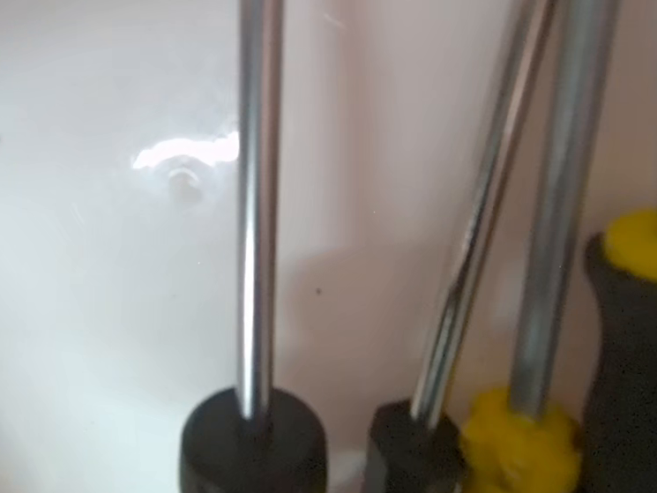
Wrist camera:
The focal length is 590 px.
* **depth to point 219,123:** 3.5 inches
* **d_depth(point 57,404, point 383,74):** 1.4 inches
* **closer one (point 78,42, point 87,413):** Point 78,42
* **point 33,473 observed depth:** 5.0 inches
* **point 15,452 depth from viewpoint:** 4.9 inches
